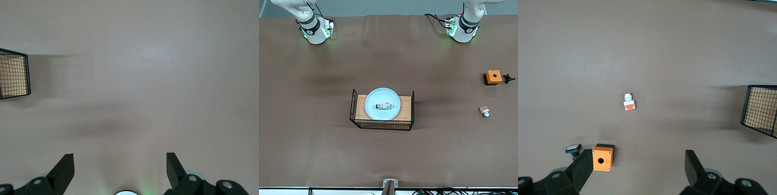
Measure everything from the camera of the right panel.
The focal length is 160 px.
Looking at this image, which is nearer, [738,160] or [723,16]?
[723,16]

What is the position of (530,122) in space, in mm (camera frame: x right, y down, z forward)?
(-464, 91, 612)

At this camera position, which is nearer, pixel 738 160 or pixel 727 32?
pixel 727 32

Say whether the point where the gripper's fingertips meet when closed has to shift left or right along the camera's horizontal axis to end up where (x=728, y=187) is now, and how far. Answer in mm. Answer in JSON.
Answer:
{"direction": "right", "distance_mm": 62}

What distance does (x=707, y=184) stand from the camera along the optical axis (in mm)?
96

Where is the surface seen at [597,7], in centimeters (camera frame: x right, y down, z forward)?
(-18.7, -33.6, 57.2)

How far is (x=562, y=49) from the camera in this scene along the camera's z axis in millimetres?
585

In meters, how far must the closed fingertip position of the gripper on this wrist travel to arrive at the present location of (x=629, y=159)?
0.51

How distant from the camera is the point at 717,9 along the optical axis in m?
0.58

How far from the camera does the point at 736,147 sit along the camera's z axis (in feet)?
2.08

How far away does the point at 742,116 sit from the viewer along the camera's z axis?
617 mm

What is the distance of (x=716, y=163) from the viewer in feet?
2.10

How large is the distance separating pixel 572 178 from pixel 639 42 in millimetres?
547

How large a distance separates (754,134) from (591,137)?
2.145 feet

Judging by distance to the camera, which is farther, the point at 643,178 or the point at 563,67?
the point at 643,178

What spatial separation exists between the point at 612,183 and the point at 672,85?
1.534 ft

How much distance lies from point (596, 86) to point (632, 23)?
0.882 ft

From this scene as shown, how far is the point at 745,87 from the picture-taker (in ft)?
2.00

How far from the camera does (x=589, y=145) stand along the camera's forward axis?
62.8 cm

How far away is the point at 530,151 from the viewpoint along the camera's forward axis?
625 mm

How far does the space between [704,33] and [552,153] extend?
758 millimetres

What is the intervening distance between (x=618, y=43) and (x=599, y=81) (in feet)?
0.52

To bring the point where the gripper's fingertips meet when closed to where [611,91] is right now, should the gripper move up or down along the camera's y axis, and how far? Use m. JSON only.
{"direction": "up", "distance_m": 0.090}

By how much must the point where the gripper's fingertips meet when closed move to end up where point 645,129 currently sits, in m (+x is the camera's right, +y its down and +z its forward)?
(-0.004, 0.059, 0.459)

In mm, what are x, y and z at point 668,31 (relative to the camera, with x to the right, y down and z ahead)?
(75, -251, 585)
